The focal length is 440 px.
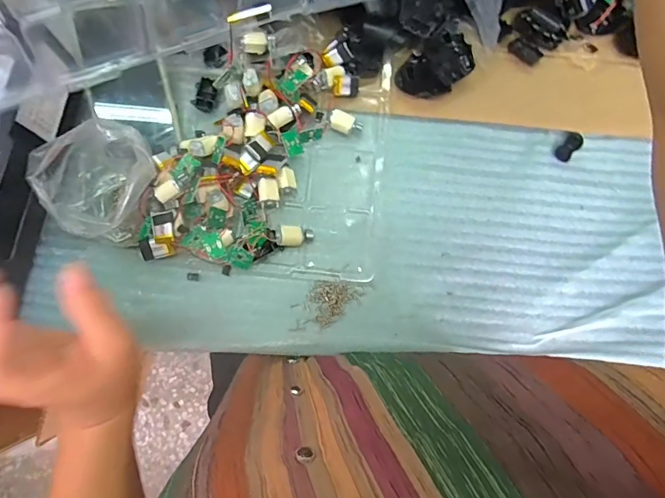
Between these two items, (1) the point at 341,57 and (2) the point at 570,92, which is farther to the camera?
(2) the point at 570,92

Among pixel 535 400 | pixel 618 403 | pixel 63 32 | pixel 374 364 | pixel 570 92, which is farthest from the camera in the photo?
pixel 570 92

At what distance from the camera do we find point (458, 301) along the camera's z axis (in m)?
0.46

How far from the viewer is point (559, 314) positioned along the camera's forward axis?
0.47m

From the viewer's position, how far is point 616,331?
1.492ft

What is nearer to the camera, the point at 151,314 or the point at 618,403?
the point at 618,403

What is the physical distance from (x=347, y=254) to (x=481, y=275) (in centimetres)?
14.1

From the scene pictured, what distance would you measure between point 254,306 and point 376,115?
24.8 cm

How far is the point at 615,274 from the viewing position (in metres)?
0.47

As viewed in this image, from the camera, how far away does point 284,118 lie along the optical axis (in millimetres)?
460

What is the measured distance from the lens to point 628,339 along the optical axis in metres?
0.45

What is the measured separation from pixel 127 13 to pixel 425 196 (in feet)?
1.19

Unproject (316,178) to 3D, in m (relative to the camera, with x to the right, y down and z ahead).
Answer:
(-0.018, -0.077, 0.476)

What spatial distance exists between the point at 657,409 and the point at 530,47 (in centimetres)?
45.0

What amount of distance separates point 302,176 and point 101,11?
0.853 ft

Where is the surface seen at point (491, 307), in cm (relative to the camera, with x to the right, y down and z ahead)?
(16.2, 5.9, 46.4)

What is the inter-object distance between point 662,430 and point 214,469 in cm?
22.5

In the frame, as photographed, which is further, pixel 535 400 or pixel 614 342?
pixel 614 342

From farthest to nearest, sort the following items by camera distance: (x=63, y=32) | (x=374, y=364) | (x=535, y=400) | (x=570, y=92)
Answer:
(x=570, y=92)
(x=63, y=32)
(x=374, y=364)
(x=535, y=400)

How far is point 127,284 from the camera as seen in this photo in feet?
1.46

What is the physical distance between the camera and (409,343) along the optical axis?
45.6 cm

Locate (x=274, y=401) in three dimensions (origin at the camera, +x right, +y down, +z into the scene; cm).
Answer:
(-4.5, 11.8, 34.8)

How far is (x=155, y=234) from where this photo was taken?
0.43 m
